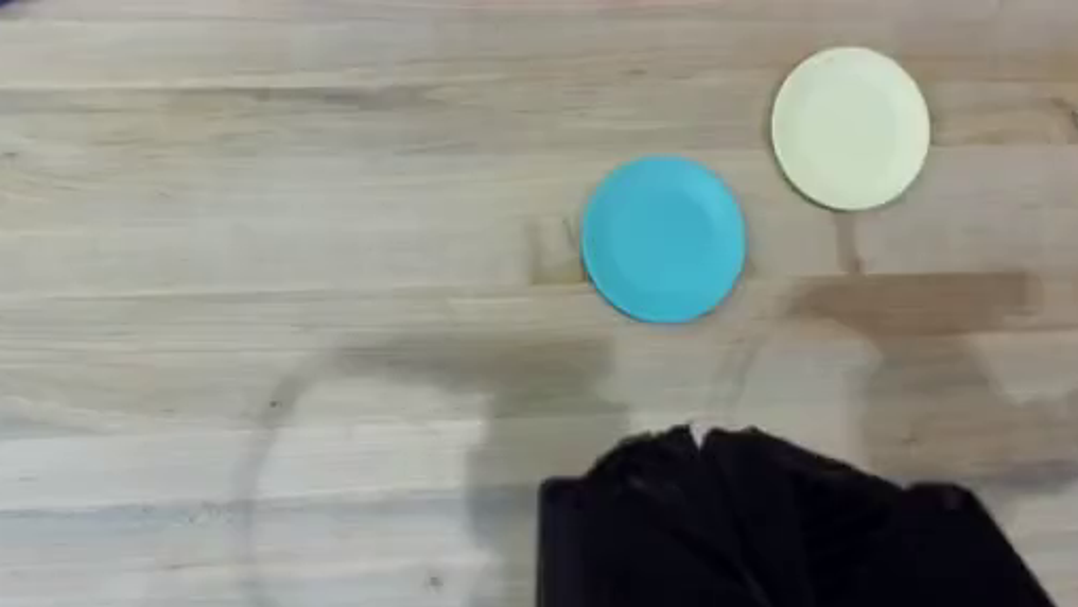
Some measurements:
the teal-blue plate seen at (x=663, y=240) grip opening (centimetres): 11.6
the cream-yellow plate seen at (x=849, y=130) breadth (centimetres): 11.7
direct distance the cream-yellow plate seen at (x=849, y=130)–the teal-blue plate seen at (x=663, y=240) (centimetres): 15.7
